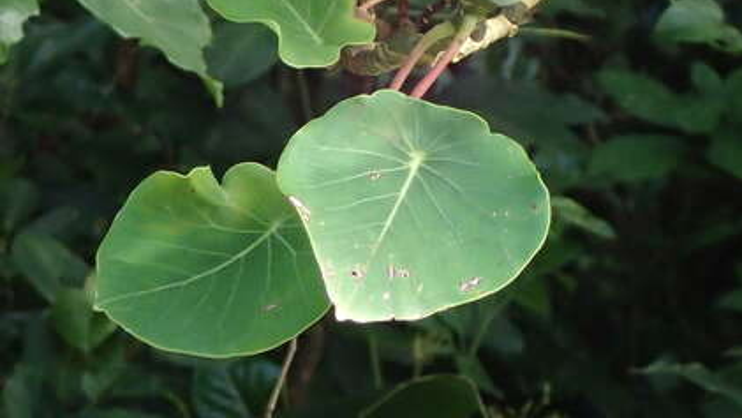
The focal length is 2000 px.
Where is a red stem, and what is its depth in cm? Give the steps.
Position in the image: (437, 67)
Opposite edges: (413, 97), (462, 36)
Size in the image = sqrt((462 - 413)**2 + (97 - 36)**2) = 78 px
Real size ~ 3.6 cm
Depth = focal length * real size / size in the image = 2000 * 3.6 / 78 = 92.3 cm
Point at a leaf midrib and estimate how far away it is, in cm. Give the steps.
Position in the image: (200, 274)
Opposite edges: (99, 307), (282, 223)
Size in the image = sqrt((282 - 99)**2 + (307 - 223)**2) = 201 px
Real size ~ 9.2 cm
Depth = focal length * real size / size in the image = 2000 * 9.2 / 201 = 91.5 cm
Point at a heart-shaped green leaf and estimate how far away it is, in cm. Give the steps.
Position in the image: (411, 207)
Opposite edges: (281, 168), (541, 242)
Size in the image = sqrt((541 - 281)**2 + (242 - 168)**2) = 270 px
Real size ~ 11.7 cm
Depth = focal length * real size / size in the image = 2000 * 11.7 / 270 = 86.7 cm
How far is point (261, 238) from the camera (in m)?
0.911
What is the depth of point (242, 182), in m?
0.917
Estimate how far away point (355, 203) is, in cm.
85.8
